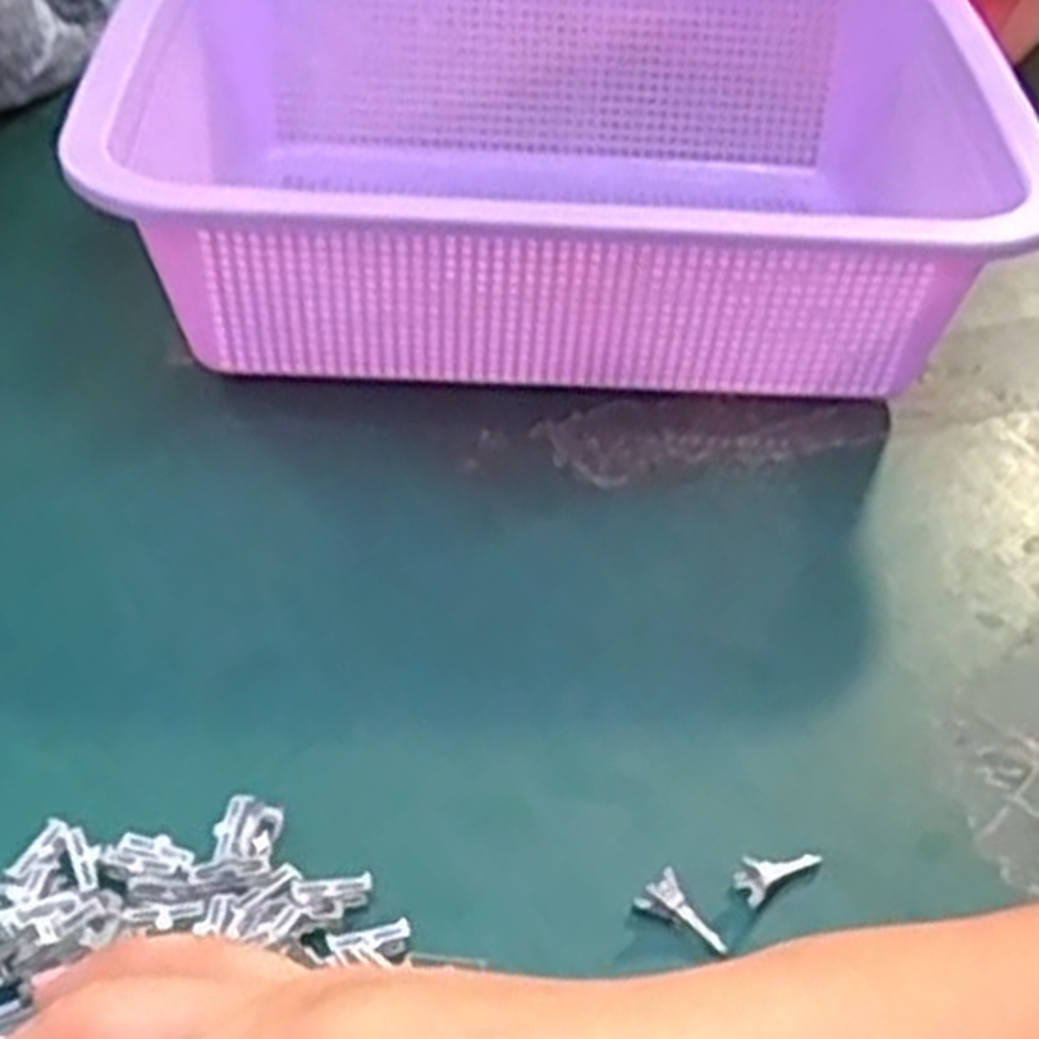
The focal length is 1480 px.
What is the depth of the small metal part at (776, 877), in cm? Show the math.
Opposite edges: (747, 908), (821, 855)
Actual size: about 2.0 cm
Size in the image = sqrt((821 - 747)^2 + (908 - 855)^2) = 91 px
Distance = focal length * actual size / size in the image = 1480 * 2.0 / 91 = 32.5 cm
